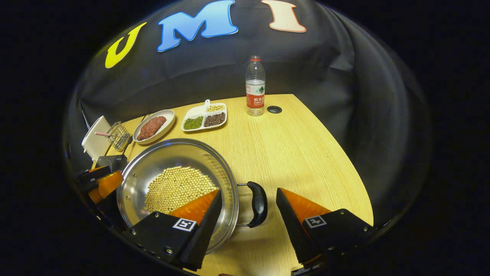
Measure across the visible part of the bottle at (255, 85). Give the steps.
Physical size ≈ 5.7 cm
Endpoints: (245, 85), (265, 85)
Apparent size = 265 - 245 = 20 px
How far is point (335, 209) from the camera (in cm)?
15.6
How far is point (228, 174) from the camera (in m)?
0.168
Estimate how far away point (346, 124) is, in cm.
53.9
